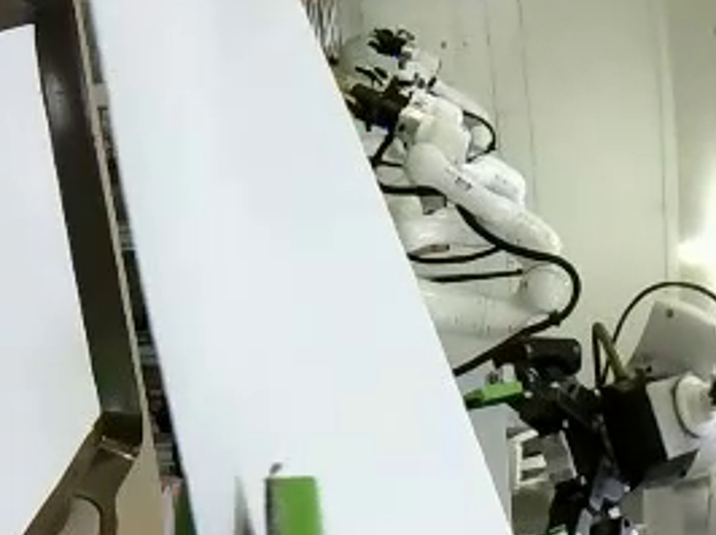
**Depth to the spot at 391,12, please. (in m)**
4.18 m.

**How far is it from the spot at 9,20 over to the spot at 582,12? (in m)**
3.85 m.

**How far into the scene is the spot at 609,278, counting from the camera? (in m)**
4.42 m.

